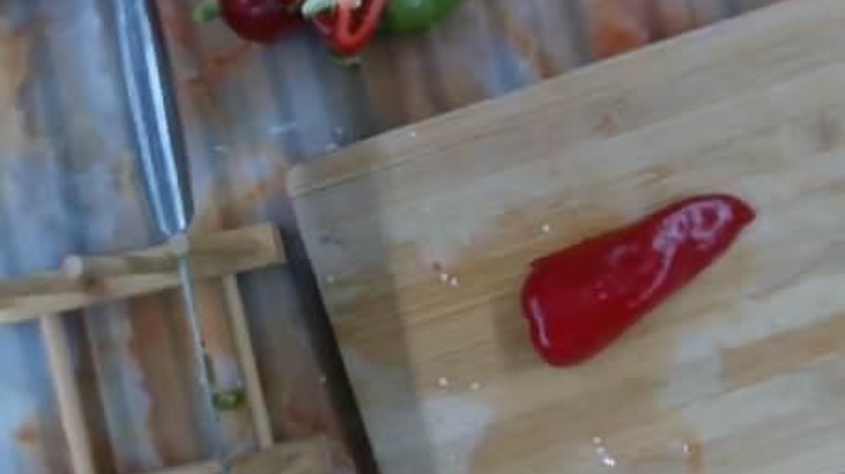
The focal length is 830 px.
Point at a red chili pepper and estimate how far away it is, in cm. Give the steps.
Position in the image: (597, 286)
Opposite edges: (529, 323), (734, 239)
Apparent size = sqrt((734 - 529)**2 + (323 - 239)**2) = 222 px
Real size ~ 11.0 cm
Depth = focal length * real size / apparent size = 830 * 11.0 / 222 = 41.1 cm
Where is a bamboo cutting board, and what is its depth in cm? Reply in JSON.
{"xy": [844, 349], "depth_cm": 42.2}
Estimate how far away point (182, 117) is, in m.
0.448
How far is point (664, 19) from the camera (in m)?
0.440
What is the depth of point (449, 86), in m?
0.444
